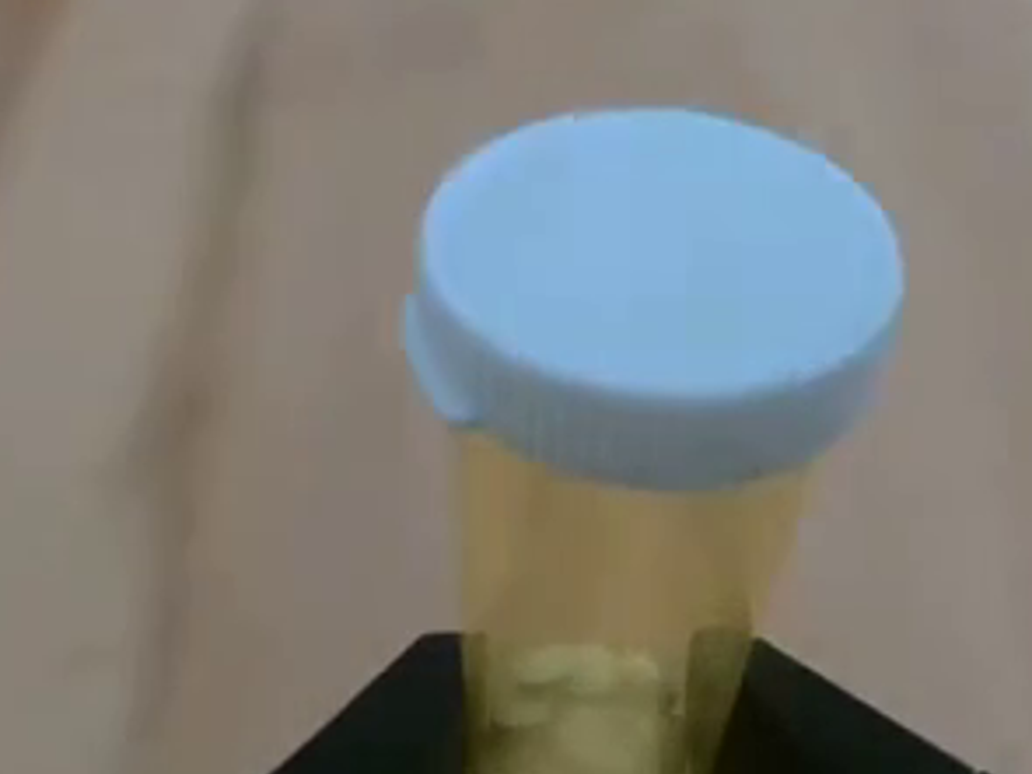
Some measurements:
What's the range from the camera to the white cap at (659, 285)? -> 5.9 cm.
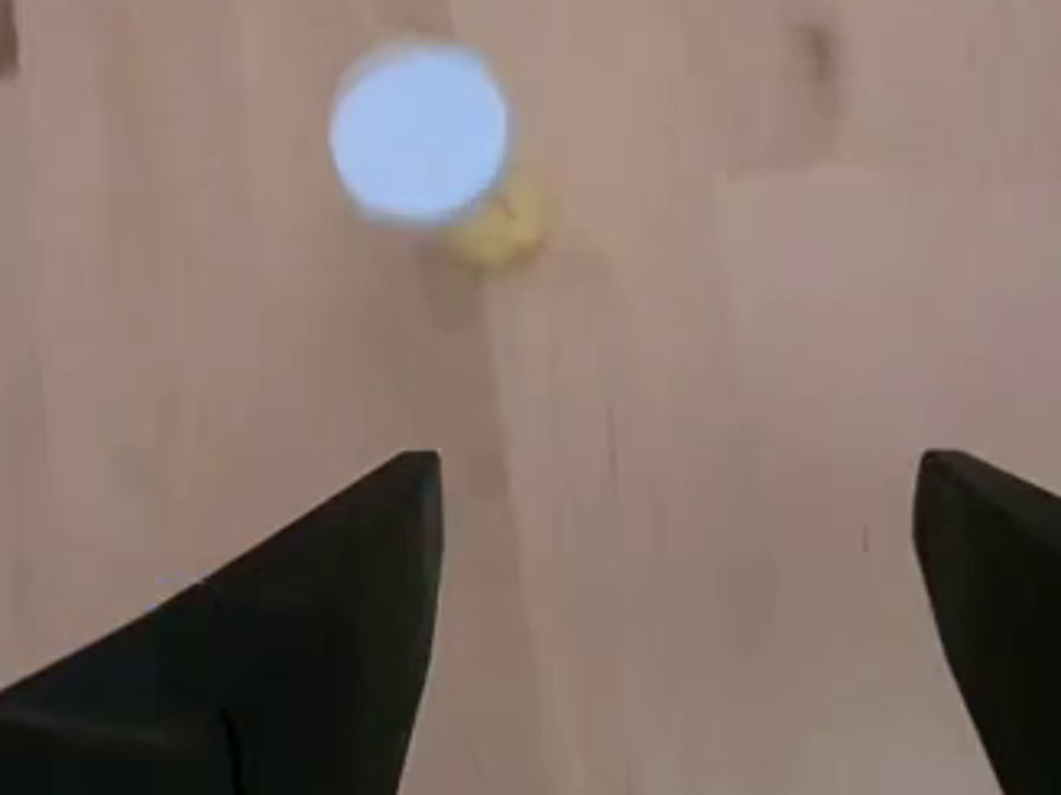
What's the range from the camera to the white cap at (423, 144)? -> 15.0 cm.
